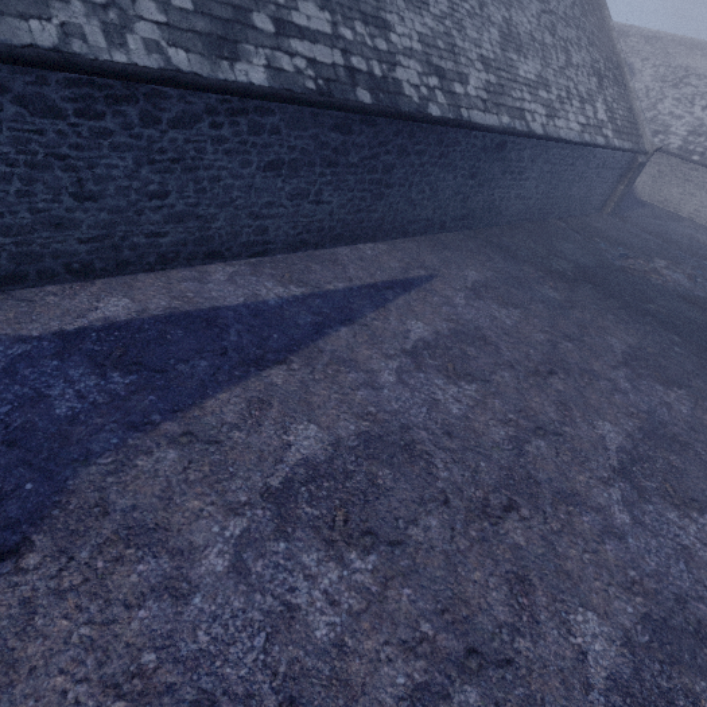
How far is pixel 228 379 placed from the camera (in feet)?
17.8

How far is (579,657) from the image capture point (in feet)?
13.0

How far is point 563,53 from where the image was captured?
1397cm

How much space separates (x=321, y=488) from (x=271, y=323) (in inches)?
112

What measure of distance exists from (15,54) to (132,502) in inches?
179

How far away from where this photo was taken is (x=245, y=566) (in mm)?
3812

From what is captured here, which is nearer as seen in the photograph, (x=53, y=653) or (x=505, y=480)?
(x=53, y=653)

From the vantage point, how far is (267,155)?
6.85 meters

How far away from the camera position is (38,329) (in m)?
5.27

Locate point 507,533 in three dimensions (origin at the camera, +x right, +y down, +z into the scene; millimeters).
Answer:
(1647, 1919, 4745)

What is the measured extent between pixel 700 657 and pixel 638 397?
4343 mm

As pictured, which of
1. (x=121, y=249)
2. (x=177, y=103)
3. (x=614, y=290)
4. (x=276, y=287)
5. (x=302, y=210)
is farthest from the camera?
(x=614, y=290)

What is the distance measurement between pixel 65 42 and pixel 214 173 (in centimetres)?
232

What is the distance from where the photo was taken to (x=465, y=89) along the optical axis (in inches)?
374

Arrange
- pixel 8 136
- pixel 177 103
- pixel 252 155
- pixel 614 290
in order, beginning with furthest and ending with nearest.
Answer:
1. pixel 614 290
2. pixel 252 155
3. pixel 177 103
4. pixel 8 136

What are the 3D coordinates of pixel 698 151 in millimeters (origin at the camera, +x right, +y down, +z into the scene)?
(19877, -11685, 24055)

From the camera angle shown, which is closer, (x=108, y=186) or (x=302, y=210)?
(x=108, y=186)

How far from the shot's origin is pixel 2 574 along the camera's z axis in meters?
3.33

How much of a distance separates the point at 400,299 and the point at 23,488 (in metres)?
6.17

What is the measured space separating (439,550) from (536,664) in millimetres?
1137

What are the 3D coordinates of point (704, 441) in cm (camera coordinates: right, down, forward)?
(573, 141, 710)

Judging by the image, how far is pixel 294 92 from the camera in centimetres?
627
